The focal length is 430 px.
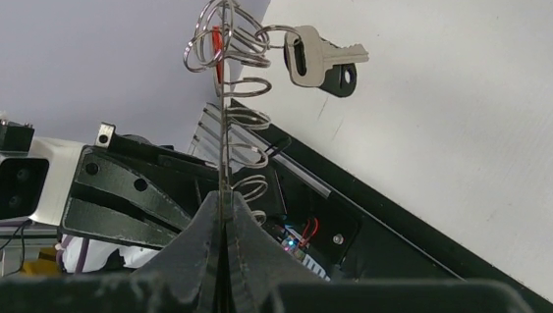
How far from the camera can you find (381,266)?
54.6cm

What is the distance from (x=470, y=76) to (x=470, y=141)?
0.245ft

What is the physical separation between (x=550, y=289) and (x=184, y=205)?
364 millimetres

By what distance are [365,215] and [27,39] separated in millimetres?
535

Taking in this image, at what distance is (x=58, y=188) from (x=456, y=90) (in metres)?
0.43

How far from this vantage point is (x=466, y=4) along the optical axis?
510mm

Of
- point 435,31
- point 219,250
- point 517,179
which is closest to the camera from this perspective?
point 219,250

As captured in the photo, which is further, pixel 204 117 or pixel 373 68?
pixel 204 117

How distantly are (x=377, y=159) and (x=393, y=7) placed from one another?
7.97 inches

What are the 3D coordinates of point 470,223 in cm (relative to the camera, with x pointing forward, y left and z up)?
(48.2, -20.6, -7.1)

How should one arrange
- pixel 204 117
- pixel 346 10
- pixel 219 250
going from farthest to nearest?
1. pixel 204 117
2. pixel 346 10
3. pixel 219 250

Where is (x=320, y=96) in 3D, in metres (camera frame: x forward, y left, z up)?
(0.641, -0.064, 0.089)

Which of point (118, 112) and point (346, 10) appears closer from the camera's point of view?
point (346, 10)

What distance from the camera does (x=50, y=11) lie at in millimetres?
571

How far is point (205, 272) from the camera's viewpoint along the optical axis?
78 mm

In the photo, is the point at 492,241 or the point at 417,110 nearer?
the point at 492,241

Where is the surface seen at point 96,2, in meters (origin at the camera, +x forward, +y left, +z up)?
(0.605, 0.271, 0.232)

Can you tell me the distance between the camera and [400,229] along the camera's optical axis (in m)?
0.54

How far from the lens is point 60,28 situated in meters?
0.59

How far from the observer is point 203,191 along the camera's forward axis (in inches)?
11.07

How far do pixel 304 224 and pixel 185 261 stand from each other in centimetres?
55.7

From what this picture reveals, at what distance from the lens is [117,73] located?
67.9 cm

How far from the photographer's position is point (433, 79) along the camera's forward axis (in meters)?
0.53
